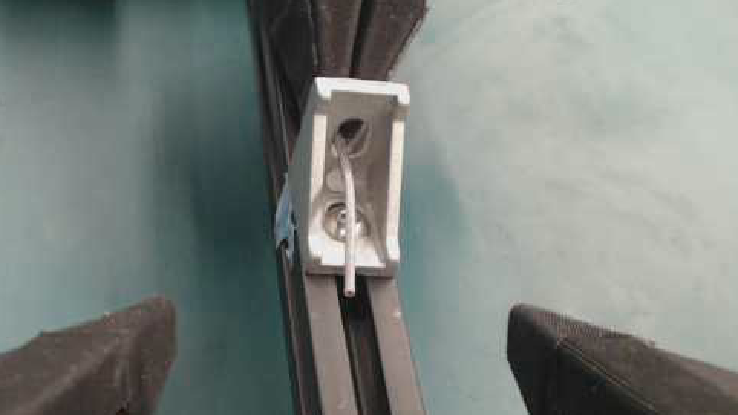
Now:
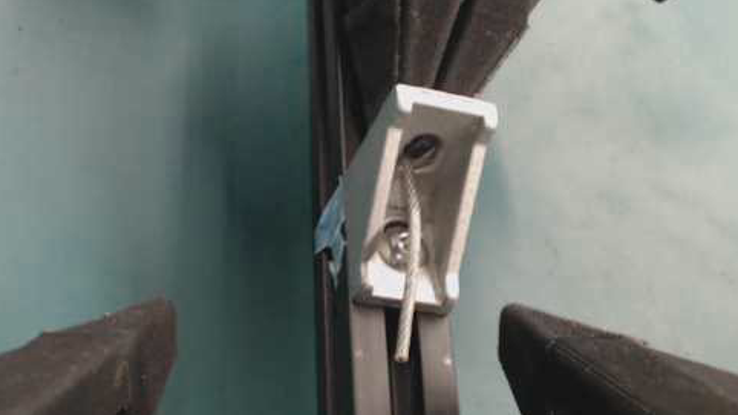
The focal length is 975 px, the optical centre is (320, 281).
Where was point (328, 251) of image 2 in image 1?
[284, 242]
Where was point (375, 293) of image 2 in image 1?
[324, 262]
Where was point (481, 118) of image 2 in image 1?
[395, 97]
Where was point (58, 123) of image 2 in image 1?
[39, 176]
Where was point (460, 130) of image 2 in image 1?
[378, 111]
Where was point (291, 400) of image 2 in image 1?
[273, 387]
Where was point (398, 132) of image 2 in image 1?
[323, 118]
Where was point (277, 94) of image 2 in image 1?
[236, 130]
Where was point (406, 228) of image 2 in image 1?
[345, 205]
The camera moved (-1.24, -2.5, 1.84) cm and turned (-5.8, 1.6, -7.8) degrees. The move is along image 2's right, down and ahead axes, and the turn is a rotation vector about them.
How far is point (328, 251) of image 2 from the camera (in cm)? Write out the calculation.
Match in image 1: (284, 242)
Lens distortion: small
Without the rotation = (284, 242) rotated by (5.8, -1.6, 7.8) degrees = (269, 136)
Shift in y = 136 - 251 = -115 px
Pixels from centre = 136 - 281 = -145 px
Depth = (focal length * move down - pixels from centre * move ahead) / shift = (975 * (-2.5) - (-145) * 1.84) / (-115) = (-2437.5 - (-266.8)) / (-115) = -2170.7 / (-115) = 18.9 cm
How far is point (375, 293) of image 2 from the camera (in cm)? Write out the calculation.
Match in image 1: (324, 262)
Lens distortion: small
Without the rotation = (324, 262) rotated by (5.8, -1.6, 7.8) degrees = (306, 162)
Shift in y = 162 - 293 = -131 px
Pixels from centre = 162 - 281 = -119 px
Depth = (focal length * move down - pixels from centre * move ahead) / shift = (975 * (-2.5) - (-119) * 1.84) / (-131) = (-2437.5 - (-218.96)) / (-131) = -2218.54 / (-131) = 16.9 cm
